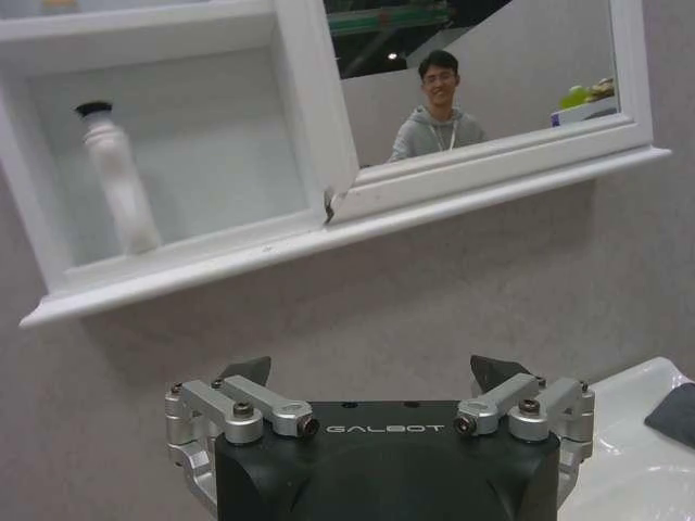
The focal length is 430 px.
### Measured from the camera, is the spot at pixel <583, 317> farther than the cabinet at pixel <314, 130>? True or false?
true

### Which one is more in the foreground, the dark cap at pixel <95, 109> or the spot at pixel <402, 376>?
the dark cap at pixel <95, 109>

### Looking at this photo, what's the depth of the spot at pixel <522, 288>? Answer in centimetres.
around 69.1 cm

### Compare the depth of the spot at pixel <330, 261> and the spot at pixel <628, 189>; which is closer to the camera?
the spot at pixel <330, 261>

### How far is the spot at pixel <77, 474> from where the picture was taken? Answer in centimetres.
around 54.0 cm

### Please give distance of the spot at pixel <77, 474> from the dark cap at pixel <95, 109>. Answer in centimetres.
around 44.9 cm

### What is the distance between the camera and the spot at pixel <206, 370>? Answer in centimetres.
around 55.7 cm

